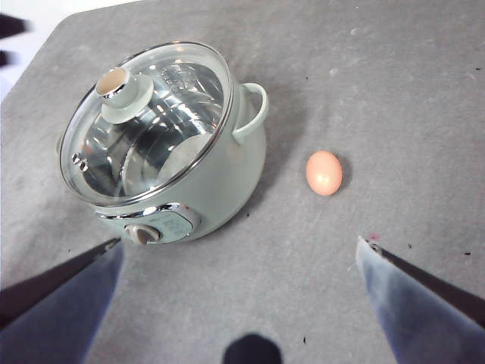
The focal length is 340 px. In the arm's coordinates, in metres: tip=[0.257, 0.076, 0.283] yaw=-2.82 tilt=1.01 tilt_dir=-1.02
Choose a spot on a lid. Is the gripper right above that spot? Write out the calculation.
Lid: at (148, 122)
Where the gripper would land: (336, 350)
Offset right in the image ≈ -0.220 m
Offset up in the image ≈ 0.297 m
Image right, in the arm's axes = (cos(yaw), sin(yaw)) = (cos(-2.82), sin(-2.82)) = (-0.949, -0.316)
Image up, in the arm's axes = (-sin(yaw), cos(yaw)) = (0.316, -0.949)
Move = offset right × image right + offset up × image up = -0.220 × (-0.949, -0.316) + 0.297 × (0.316, -0.949) = (0.303, -0.212) m
Goal = tip + move = (0.257, 0.076) + (0.303, -0.212) = (0.560, -0.136) m
Length of the move = √(0.303² + (-0.212)²) = 0.370 m
Lined up (within 0.02 m)? 0.370 ≥ 0.02, so no
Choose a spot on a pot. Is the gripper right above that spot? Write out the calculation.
Pot: at (205, 190)
Where the gripper would land: (336, 350)
Offset right in the image ≈ -0.109 m
Offset up in the image ≈ 0.148 m
Image right, in the arm's axes = (cos(yaw), sin(yaw)) = (cos(-2.82), sin(-2.82)) = (-0.949, -0.316)
Image up, in the arm's axes = (-sin(yaw), cos(yaw)) = (0.316, -0.949)
Move = offset right × image right + offset up × image up = -0.109 × (-0.949, -0.316) + 0.148 × (0.316, -0.949) = (0.150, -0.106) m
Goal = tip + move = (0.257, 0.076) + (0.150, -0.106) = (0.407, -0.030) m
Length of the move = √(0.150² + (-0.106)²) = 0.184 m
Lined up (within 0.02 m)? 0.184 ≥ 0.02, so no
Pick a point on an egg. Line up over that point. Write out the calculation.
Egg: at (325, 173)
Where the gripper would land: (336, 350)
Offset right in the image ≈ 0.018 m (measured in the arm's xy plane; from this camera angle, the point appears left of the landing spot)
Offset up in the image ≈ 0.181 m
Image right, in the arm's axes = (cos(yaw), sin(yaw)) = (cos(-2.82), sin(-2.82)) = (-0.949, -0.316)
Image up, in the arm's axes = (-sin(yaw), cos(yaw)) = (0.316, -0.949)
Move = offset right × image right + offset up × image up = 0.018 × (-0.949, -0.316) + 0.181 × (0.316, -0.949) = (0.040, -0.177) m
Goal = tip + move = (0.257, 0.076) + (0.040, -0.177) = (0.297, -0.101) m
Length of the move = √(0.040² + (-0.177)²) = 0.181 m
Lined up to begin with (within 0.02 m)? 0.181 ≥ 0.02, so no
